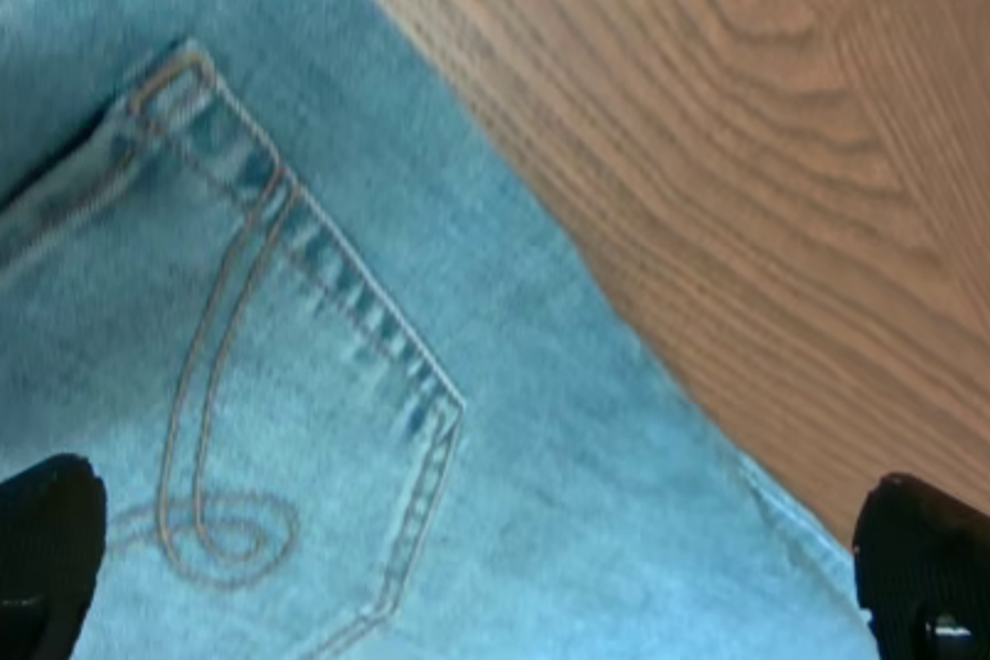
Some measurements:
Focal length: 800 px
- Which of the denim near (119, 220) or the back pocket near (163, 331) survives longer if the picture is cropped upward from its bottom?
= the denim
- After applying np.flipud to the image, which would appear higher, the back pocket near (163, 331) or the denim near (119, 220)?
= the back pocket
- Swinging the camera to the right, is the denim near (119, 220) lost from view later or earlier than the middle of the current shot?
= earlier
- Turning the image 90 degrees counterclockwise, in which half would the back pocket near (163, 331) land, bottom or top?
= bottom
